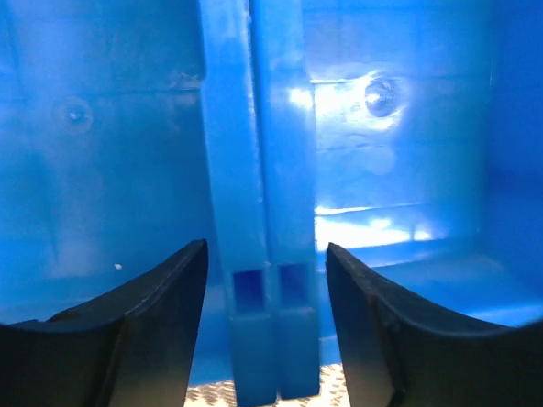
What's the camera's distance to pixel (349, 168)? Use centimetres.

19.5

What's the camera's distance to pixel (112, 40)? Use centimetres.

16.6

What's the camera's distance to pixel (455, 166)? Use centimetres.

20.2

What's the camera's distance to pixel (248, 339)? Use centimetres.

12.0

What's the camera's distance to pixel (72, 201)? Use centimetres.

17.8

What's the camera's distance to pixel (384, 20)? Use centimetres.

18.1

